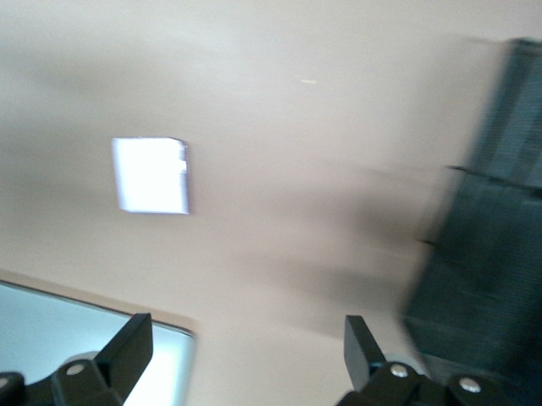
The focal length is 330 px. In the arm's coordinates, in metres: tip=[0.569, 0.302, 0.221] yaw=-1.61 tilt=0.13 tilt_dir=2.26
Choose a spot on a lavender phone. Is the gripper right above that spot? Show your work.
Lavender phone: at (152, 175)
Going straight down, the gripper lands at: (279, 216)
Error right in the image ~ -0.150 m
Error up in the image ~ 0.049 m
Image right, in the arm's axes = (cos(yaw), sin(yaw)) = (cos(-1.61), sin(-1.61)) = (-0.039, -0.999)
Image up, in the arm's axes = (-sin(yaw), cos(yaw)) = (0.999, -0.039)
Move = error right * image right + error up * image up = -0.150 * (-0.039, -0.999) + 0.049 * (0.999, -0.039) = (0.055, 0.148) m
New position = tip + move = (0.569, 0.302) + (0.055, 0.148) = (0.624, 0.450) m
Length of the move = sqrt(0.055**2 + 0.148**2) = 0.158 m
Lined up (within 0.02 m)? 0.158 >= 0.02, so no
